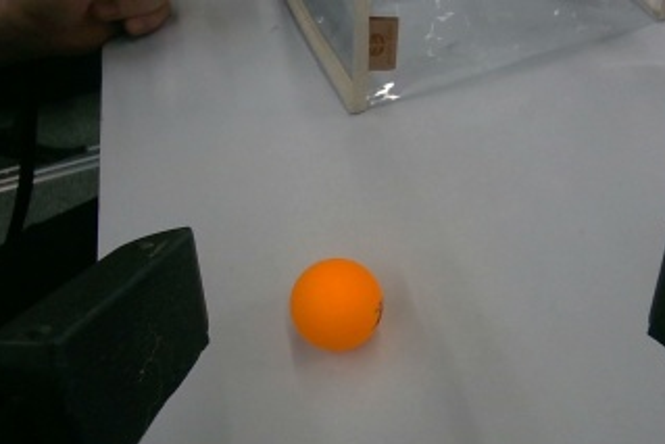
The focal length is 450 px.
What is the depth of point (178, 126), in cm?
29.9
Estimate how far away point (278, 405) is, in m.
0.197
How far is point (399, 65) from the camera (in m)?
0.321
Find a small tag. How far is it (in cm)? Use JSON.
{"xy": [382, 26], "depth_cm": 25.7}
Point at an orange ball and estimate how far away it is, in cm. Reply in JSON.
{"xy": [336, 305], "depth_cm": 18.5}
